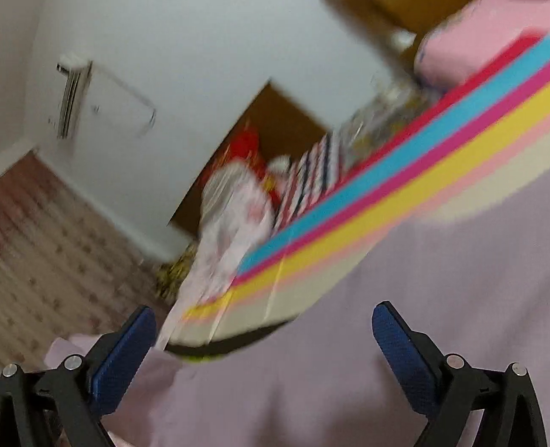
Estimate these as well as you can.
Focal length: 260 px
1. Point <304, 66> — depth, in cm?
About 128 cm
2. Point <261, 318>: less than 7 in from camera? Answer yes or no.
No
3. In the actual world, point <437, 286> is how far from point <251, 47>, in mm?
About 1541 mm
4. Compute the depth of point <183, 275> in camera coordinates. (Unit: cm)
About 203 cm
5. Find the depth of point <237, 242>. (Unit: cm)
About 120 cm
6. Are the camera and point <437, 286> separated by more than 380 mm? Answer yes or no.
No
